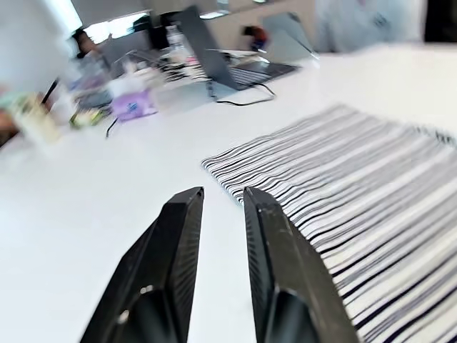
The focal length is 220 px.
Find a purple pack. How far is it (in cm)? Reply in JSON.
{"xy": [136, 105], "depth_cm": 63.5}
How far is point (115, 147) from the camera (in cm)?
49.9
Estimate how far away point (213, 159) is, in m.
0.385
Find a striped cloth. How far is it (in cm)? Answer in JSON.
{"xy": [365, 185], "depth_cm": 27.0}
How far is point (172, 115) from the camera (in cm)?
60.8
